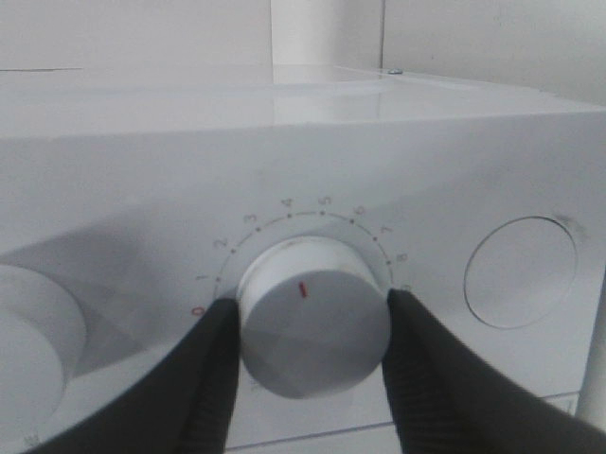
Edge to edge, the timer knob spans 3.3 centimeters.
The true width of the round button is 3.5 centimeters.
